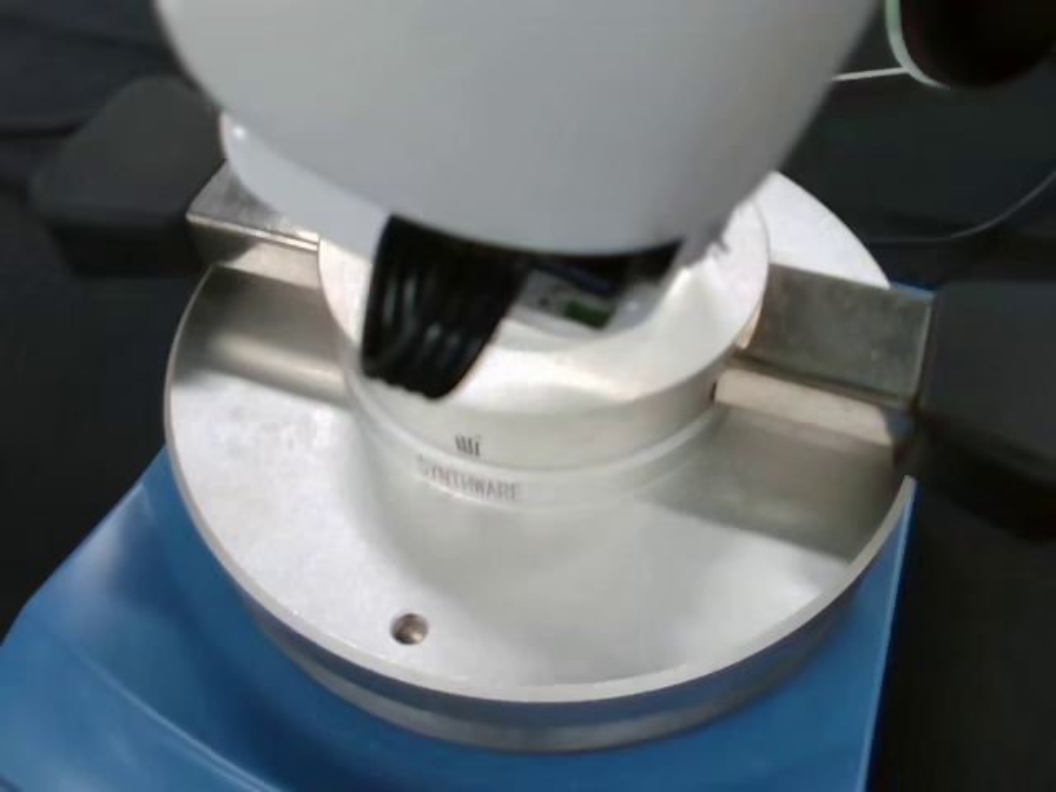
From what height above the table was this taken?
Around 23.9 cm
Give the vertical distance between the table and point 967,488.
Around 10.5 cm
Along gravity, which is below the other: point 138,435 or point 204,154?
Point 138,435
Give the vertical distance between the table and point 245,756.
Around 6.1 cm
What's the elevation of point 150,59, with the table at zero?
Around 0.0 cm
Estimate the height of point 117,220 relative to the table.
Around 11.6 cm
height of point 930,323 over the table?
Around 11.5 cm
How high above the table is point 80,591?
Around 6.1 cm
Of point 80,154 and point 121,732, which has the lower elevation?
Point 121,732
